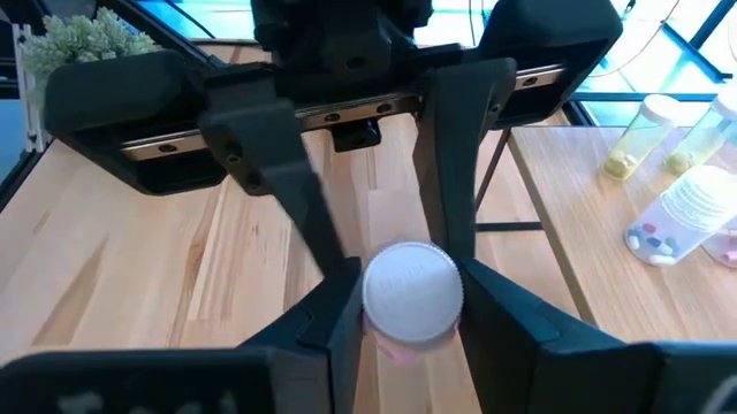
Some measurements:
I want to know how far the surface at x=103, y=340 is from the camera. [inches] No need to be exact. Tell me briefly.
Relative to the camera, the surface at x=103, y=340 sits at a depth of 13in.
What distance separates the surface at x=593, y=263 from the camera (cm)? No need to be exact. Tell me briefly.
The surface at x=593, y=263 sits 24cm from the camera.
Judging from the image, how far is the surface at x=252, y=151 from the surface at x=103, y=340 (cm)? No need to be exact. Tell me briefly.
Going straight from the surface at x=252, y=151 to the surface at x=103, y=340 covers 32cm.
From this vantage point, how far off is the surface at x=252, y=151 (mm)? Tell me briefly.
The surface at x=252, y=151 appears at a camera distance of 127mm.
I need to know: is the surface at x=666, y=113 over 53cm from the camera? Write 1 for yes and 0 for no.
0
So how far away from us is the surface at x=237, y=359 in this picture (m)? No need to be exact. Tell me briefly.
Looking through the camera, the surface at x=237, y=359 is about 0.03m away.
